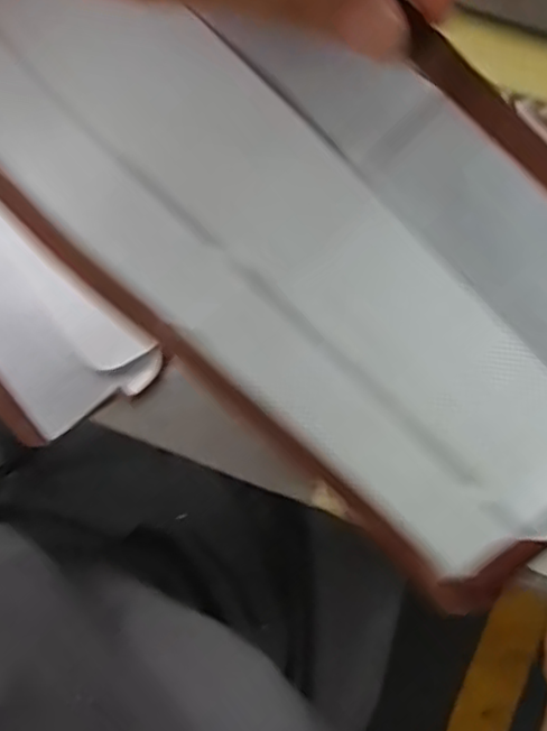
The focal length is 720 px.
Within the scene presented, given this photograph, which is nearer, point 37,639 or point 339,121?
point 339,121

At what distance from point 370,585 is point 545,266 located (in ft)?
1.350

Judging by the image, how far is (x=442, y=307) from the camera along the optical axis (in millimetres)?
184

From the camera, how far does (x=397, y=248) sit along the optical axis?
18.1 cm

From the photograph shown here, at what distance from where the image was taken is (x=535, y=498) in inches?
7.55

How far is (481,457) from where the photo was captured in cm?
19.6

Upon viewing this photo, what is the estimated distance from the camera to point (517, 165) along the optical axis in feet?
0.555

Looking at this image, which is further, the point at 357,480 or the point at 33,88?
the point at 357,480

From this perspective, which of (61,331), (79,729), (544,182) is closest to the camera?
(544,182)

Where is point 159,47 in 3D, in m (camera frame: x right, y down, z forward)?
(-0.026, -0.073, 0.164)

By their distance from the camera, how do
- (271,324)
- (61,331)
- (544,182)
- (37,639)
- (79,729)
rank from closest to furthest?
(544,182) → (271,324) → (79,729) → (37,639) → (61,331)

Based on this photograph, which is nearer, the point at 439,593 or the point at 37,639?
the point at 439,593

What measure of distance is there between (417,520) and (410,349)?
0.051 meters

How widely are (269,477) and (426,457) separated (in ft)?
0.474

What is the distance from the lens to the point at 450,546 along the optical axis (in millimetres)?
204

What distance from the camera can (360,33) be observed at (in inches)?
6.26

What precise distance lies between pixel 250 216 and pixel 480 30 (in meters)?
0.267

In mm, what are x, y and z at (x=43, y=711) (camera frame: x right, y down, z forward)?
(-67, 101, 217)

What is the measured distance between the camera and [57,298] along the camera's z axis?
0.367 m

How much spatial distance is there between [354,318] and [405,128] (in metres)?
0.049

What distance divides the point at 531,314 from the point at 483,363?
1.8 cm

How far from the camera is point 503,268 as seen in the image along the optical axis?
0.580 ft

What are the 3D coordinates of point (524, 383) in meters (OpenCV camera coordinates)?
(0.065, 0.005, 0.186)
